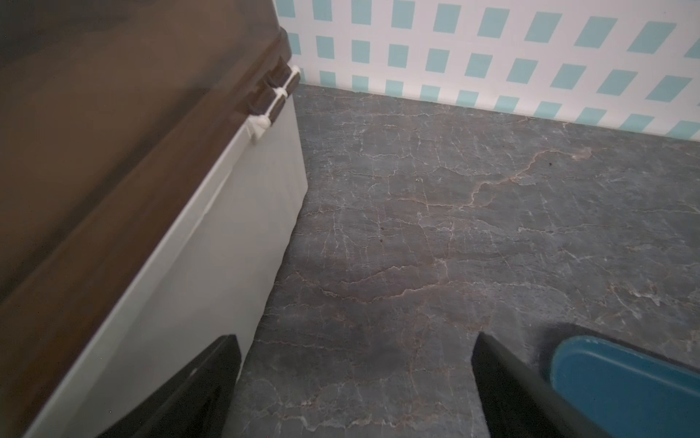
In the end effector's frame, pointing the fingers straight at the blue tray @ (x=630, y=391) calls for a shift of 7.4 inches right and 3.5 inches down.
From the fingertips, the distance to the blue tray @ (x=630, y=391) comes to 8.2 inches.
